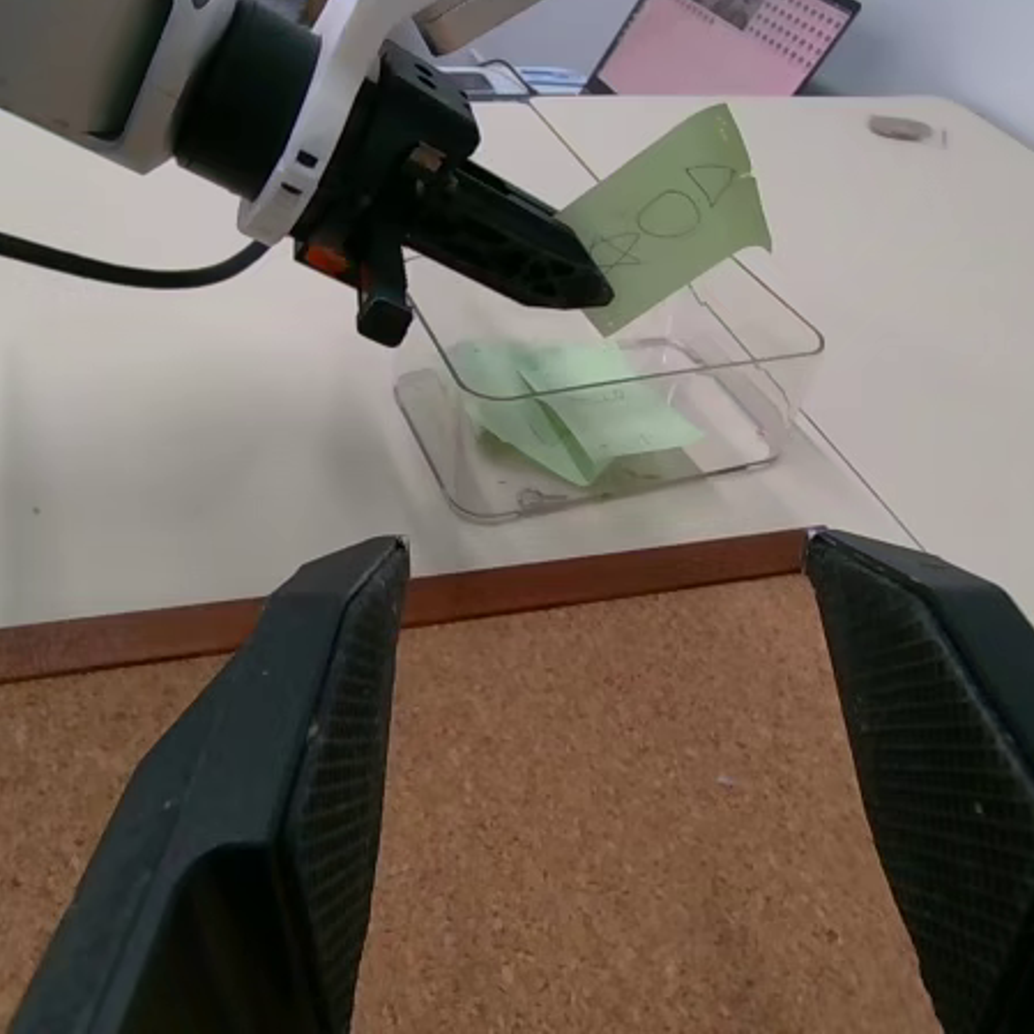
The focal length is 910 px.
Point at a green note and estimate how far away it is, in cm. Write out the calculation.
Position in the image: (680, 206)
Edges: (593, 257), (749, 173)
Span in the image = √((749 − 593)² + (257 − 173)²) = 177 px
Real span ≈ 5.5 cm
Depth = focal length × real span ÷ span in the image = 910 × 5.5 ÷ 177 = 28.3 cm
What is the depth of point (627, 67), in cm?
107.2
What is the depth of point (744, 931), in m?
0.211
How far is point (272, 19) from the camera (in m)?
0.231
